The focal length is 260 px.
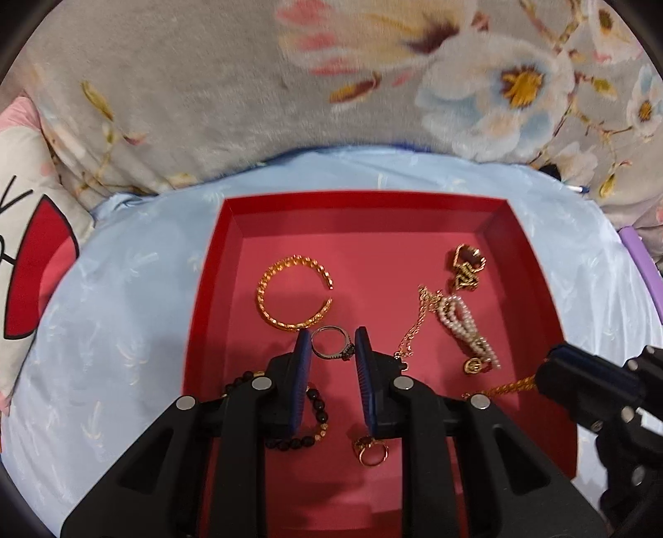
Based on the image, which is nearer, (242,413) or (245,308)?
(242,413)

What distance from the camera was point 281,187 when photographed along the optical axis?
25.3 cm

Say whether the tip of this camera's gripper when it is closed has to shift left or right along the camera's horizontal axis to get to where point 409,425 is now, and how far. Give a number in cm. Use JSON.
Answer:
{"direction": "right", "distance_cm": 2.2}

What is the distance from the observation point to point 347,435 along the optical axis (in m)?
0.14

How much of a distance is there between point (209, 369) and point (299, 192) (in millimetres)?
137

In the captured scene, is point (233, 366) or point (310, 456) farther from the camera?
point (233, 366)

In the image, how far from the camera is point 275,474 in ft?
0.39

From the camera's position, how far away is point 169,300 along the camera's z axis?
0.18m

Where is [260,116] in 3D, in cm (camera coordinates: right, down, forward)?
(-7.5, -16.2, 22.9)

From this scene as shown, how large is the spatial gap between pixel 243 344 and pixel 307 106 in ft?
0.76

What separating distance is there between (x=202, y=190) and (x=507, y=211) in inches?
12.82

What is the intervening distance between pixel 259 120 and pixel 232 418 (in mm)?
271

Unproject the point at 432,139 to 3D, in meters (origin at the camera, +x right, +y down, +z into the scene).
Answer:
(0.125, -0.160, 0.268)

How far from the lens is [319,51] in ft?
0.55

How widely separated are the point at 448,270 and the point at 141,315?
270mm

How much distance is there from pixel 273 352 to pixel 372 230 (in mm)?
128

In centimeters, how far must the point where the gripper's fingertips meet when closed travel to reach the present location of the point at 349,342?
3.9

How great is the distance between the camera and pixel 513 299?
0.18 metres

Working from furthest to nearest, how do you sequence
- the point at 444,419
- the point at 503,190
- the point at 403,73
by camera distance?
the point at 503,190 → the point at 403,73 → the point at 444,419

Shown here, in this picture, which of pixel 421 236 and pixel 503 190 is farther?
pixel 503 190

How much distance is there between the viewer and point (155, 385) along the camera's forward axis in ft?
0.48

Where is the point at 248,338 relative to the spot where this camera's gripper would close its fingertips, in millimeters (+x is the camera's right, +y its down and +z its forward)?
(-59, 15, 39)

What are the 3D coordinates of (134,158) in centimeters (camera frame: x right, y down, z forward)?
(-25.3, -14.0, 23.0)

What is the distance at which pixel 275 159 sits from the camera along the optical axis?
279 millimetres

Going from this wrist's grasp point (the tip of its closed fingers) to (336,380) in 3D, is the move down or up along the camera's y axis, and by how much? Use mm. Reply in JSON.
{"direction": "down", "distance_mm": 39}

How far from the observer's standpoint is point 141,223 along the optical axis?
0.749 feet

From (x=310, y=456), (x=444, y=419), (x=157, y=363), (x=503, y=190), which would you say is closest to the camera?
(x=444, y=419)
